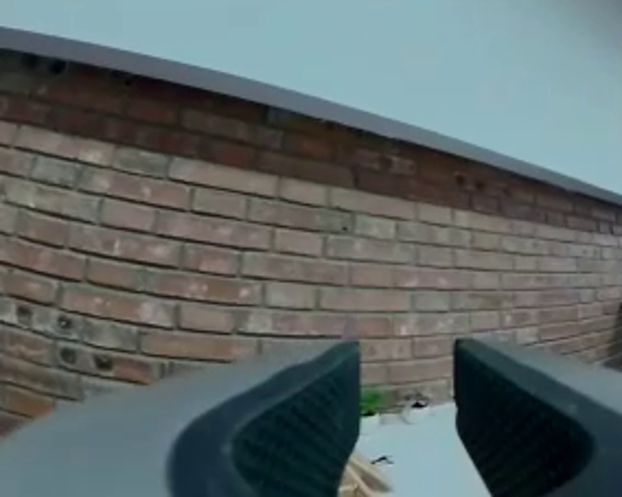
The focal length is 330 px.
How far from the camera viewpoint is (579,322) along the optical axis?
36.76 inches

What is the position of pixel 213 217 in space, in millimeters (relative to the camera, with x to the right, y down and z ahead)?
(-201, -59, 695)

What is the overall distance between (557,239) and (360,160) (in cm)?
76.1

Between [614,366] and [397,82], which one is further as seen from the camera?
[614,366]

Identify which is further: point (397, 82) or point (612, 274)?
point (612, 274)

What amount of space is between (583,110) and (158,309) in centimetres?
141.0

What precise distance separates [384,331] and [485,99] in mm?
650

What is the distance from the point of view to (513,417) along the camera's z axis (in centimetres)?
7.4

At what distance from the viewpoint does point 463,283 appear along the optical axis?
0.824m

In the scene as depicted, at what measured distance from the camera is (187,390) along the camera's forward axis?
9.3 cm

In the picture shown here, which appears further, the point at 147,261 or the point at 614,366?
the point at 614,366

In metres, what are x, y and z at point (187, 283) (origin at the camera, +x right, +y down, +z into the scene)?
(-0.245, 0.072, 0.676)

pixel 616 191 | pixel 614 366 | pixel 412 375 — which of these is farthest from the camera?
pixel 614 366

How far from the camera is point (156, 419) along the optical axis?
0.079 metres

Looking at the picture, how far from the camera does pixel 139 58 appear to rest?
1.802ft

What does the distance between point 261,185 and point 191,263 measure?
215 millimetres

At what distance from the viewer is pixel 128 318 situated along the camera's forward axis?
0.646 meters

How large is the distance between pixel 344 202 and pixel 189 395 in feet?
2.272

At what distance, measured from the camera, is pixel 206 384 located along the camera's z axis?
97 millimetres

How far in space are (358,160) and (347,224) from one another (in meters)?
0.159

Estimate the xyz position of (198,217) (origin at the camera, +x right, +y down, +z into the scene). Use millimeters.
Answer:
(-230, -58, 686)

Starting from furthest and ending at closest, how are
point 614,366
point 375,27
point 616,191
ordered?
point 614,366 → point 616,191 → point 375,27

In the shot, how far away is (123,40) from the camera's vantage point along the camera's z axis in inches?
20.63
